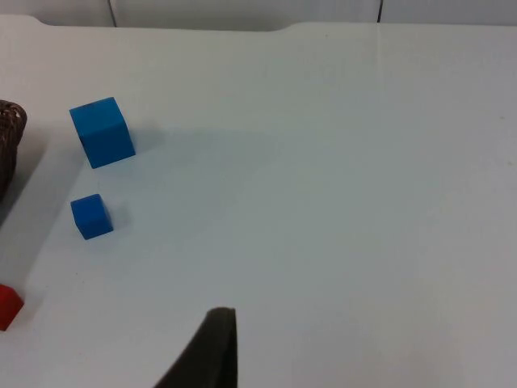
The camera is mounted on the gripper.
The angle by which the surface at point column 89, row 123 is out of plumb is 89 deg.
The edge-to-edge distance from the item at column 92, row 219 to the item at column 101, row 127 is 0.06 metres.
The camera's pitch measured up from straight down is 41 deg.
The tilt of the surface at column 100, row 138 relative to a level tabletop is 88 deg.
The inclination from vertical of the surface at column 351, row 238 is 90 deg.
